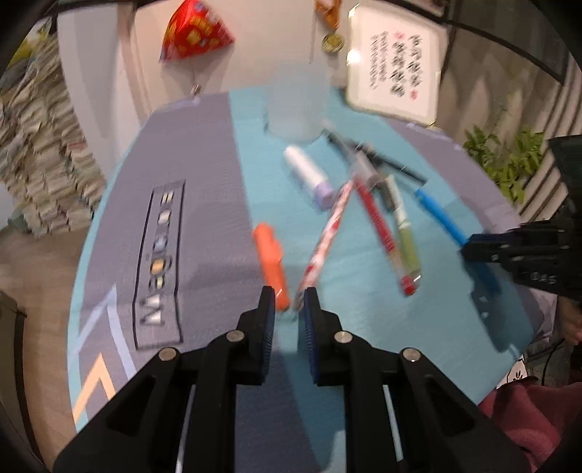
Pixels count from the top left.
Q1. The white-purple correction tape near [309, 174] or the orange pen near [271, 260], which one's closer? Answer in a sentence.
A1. That would be the orange pen.

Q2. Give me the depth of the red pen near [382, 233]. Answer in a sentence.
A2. It's about 0.174 m away.

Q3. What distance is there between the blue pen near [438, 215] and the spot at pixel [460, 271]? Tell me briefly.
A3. Estimated: 0.062 m.

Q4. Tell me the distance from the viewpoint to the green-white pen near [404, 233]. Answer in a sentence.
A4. Its depth is about 0.172 m.

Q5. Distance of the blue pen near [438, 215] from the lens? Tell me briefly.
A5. About 0.191 m.

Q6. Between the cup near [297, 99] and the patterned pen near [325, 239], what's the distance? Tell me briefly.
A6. Somewhere around 0.164 m.

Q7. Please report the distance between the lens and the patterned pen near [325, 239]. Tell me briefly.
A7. Close to 0.162 m.

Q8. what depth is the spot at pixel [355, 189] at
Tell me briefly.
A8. About 0.210 m from the camera.

